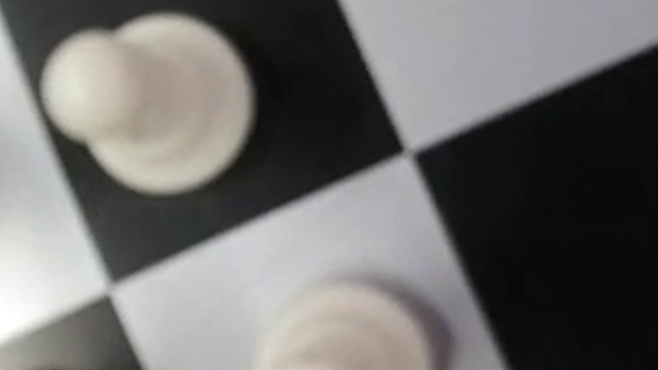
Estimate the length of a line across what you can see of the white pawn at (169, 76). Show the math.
Actual span ≈ 1.5 cm
Edge pixels: (99, 158), (211, 29)
Span in the image = sqrt((211 - 99)^2 + (158 - 29)^2) = 171 px
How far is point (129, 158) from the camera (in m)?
0.10
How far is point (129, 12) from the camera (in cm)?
10.7
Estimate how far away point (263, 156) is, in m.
0.11
